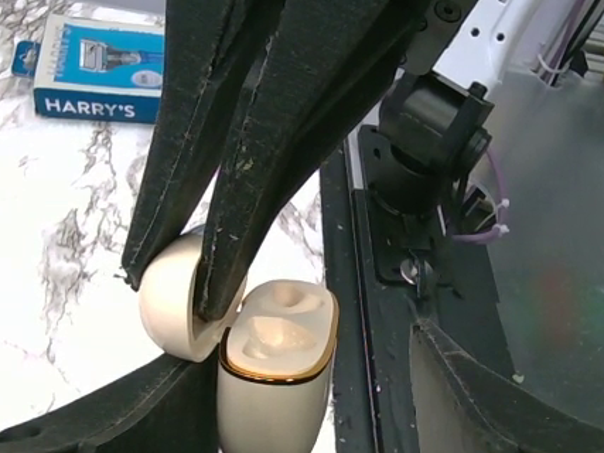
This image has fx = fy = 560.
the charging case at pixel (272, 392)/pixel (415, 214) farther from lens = Pixel (415, 214).
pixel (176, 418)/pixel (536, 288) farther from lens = Pixel (536, 288).
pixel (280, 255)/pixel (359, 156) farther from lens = Pixel (359, 156).
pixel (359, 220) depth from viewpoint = 52 cm.
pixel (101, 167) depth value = 50 cm.
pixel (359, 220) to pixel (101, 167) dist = 23 cm.
